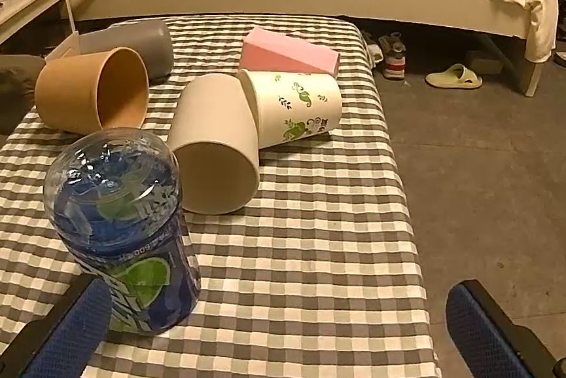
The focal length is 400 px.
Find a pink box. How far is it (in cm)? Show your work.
Location: (286, 53)
Opposite edges: (242, 46), (337, 66)
Apparent size = sqrt((337 - 242)^2 + (66 - 46)^2) = 97 px
True size ≈ 9.6 cm
Distance = focal length * true size / apparent size = 400 * 9.6 / 97 = 39.6 cm
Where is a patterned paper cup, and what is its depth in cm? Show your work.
Location: (296, 108)
Opposite edges: (286, 71), (302, 138)
Apparent size = sqrt((302 - 286)^2 + (138 - 71)^2) = 69 px
True size ≈ 5.8 cm
Distance = focal length * true size / apparent size = 400 * 5.8 / 69 = 33.6 cm
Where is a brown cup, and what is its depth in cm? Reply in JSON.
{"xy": [78, 96], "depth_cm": 31.1}
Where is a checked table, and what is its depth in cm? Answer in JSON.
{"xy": [314, 280], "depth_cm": 25.4}
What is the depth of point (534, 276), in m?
0.805
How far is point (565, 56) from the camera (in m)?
1.676
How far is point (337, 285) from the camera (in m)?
0.252
